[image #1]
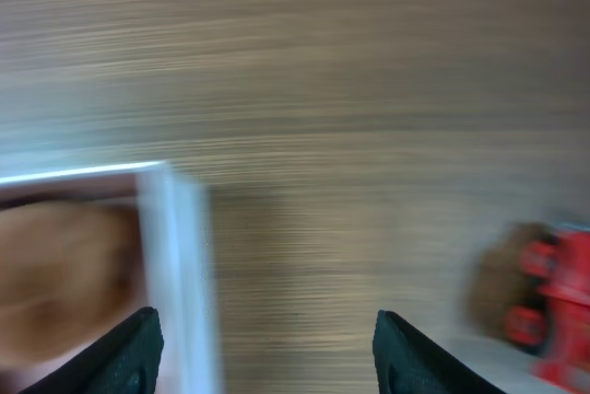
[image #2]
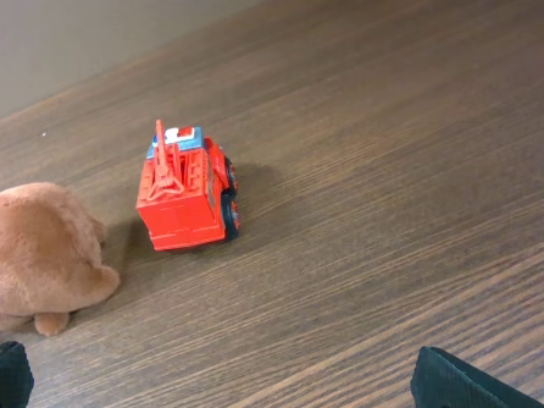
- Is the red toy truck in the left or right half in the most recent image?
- Left
